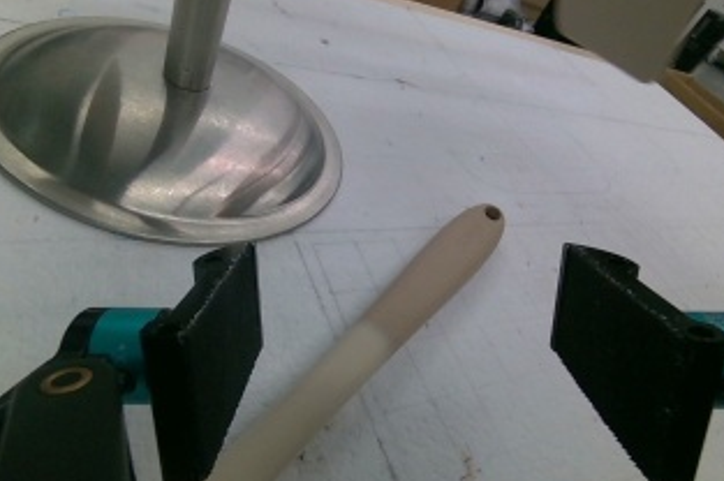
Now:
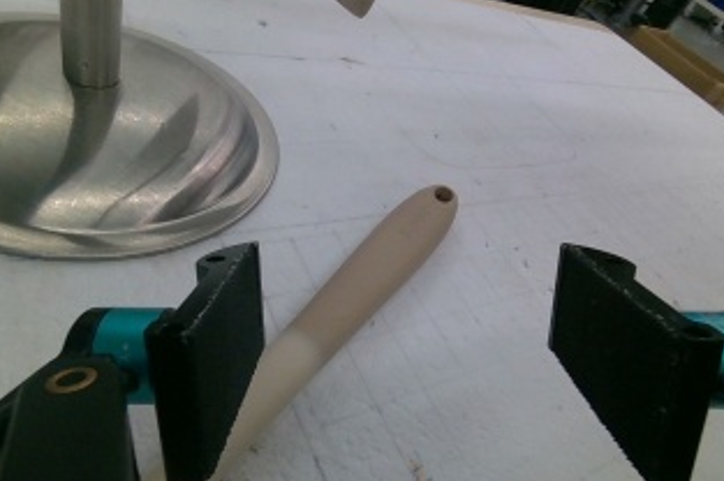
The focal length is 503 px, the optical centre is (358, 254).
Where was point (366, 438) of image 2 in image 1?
[423, 427]
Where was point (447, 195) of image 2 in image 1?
[495, 214]
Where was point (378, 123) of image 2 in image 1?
[429, 143]
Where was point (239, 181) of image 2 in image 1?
[309, 185]
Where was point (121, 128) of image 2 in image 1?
[204, 128]
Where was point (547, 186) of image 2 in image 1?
[583, 214]
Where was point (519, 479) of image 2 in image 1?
[558, 479]
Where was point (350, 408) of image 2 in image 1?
[409, 399]
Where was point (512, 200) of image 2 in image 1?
[551, 224]
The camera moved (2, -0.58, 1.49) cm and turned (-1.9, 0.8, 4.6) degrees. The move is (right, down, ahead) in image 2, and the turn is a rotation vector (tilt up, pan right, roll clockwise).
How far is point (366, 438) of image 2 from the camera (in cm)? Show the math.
Same point in image 1: (423, 427)
Lens distortion: small
With the camera's turn undone = (423, 427) rotated by (1.9, -0.8, -4.6) degrees = (428, 403)
Shift in x = 428 - 366 = 62 px
Pixels from centre = 428 - 358 = 70 px
Depth = (focal length × move right - pixels from centre × move ahead) / shift = (503 × 2 - 70 × 1.49) / 62 = (1006 - 104.3) / 62 = 901.7 / 62 = 14.5 cm
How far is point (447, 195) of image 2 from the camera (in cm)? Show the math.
Same point in image 1: (495, 214)
Lens distortion: small
With the camera's turn undone = (495, 214) rotated by (1.9, -0.8, -4.6) degrees = (484, 187)
Shift in x = 484 - 447 = 37 px
Pixels from centre = 484 - 358 = 126 px
Depth = (focal length × move right - pixels from centre × move ahead) / shift = (503 × 2 - 126 × 1.49) / 37 = (1006 - 187.74) / 37 = 818.26 / 37 = 22.1 cm
